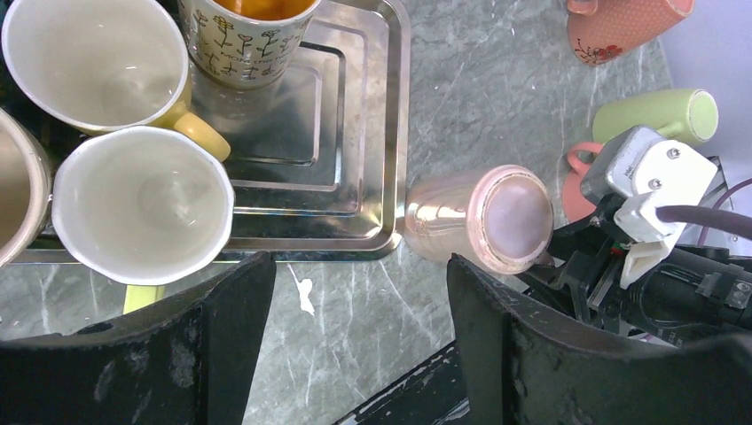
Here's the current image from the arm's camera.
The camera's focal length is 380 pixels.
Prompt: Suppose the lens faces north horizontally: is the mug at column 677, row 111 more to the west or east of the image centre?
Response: east

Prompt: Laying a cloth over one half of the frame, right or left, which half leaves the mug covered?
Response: right

